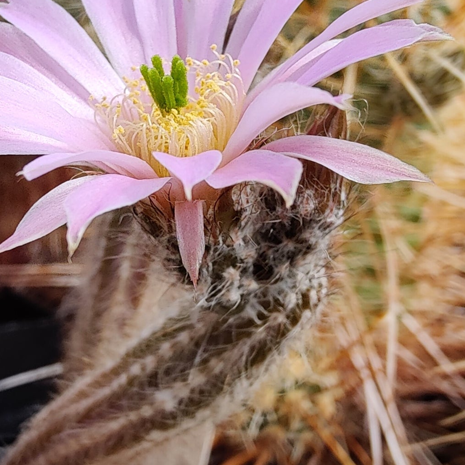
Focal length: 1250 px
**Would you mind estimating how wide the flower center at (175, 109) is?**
roughly 2.1 centimetres

